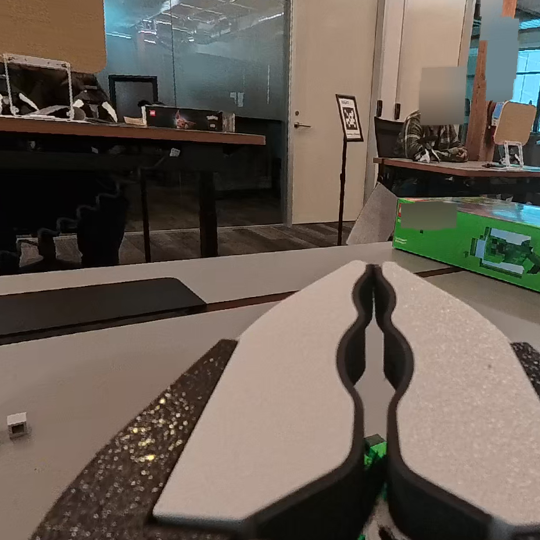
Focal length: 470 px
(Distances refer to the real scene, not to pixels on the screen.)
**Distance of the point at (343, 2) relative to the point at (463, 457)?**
4.853 m.

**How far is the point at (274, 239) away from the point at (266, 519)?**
3.905 m.

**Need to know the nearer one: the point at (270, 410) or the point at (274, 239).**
The point at (270, 410).

